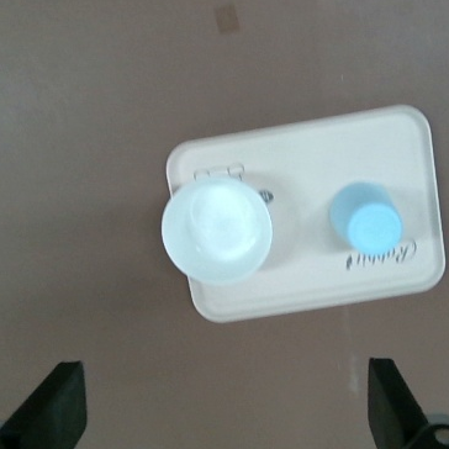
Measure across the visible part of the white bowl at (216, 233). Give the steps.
Actual size ≈ 12.0 cm
Edges: (162, 230), (271, 230)
Size in pixels = 271 - 162 = 109 px
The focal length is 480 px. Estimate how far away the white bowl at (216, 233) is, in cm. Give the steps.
Depth = focal length * actual size / size in pixels = 480 * 12.0 / 109 = 52.8 cm
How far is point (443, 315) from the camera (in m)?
0.586
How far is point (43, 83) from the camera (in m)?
0.554
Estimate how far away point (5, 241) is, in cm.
58.7
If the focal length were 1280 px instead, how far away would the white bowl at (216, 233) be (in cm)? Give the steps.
Depth = focal length * actual size / size in pixels = 1280 * 12.0 / 109 = 140.9 cm
